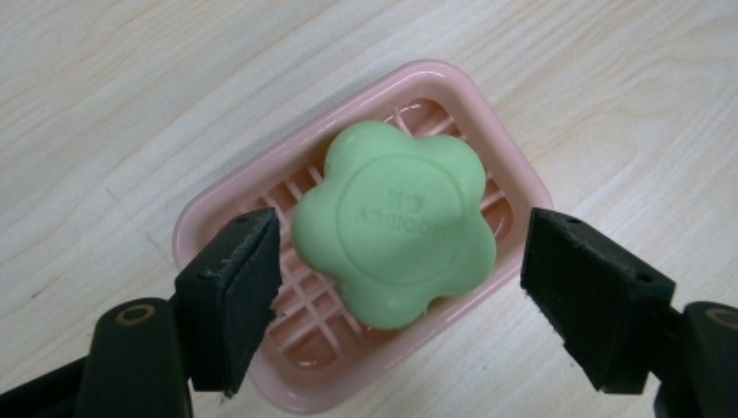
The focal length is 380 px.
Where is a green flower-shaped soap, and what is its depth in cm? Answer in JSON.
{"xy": [395, 223], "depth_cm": 11.3}
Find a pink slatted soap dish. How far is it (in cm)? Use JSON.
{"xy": [201, 216], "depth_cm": 13.3}
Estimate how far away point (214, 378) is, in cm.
6.9
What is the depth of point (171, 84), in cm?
15.9
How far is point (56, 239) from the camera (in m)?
0.151
